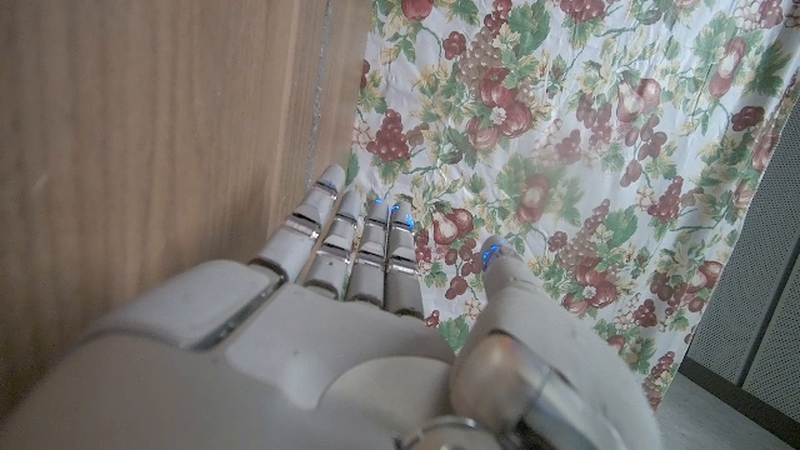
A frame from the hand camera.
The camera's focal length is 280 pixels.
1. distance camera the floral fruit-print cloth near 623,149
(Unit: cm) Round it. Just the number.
56
